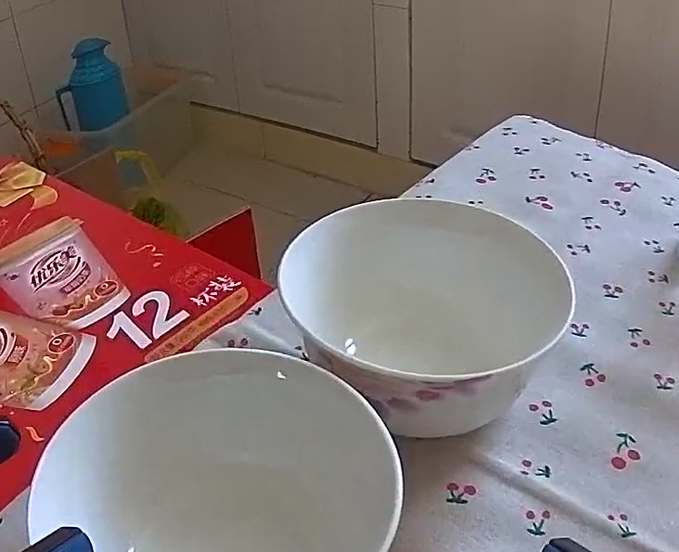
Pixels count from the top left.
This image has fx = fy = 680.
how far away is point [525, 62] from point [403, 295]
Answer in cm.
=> 96.9
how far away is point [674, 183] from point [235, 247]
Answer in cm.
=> 50.1
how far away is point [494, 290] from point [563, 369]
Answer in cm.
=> 4.8
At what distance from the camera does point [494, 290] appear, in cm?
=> 28.3
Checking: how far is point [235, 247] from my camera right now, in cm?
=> 78.9
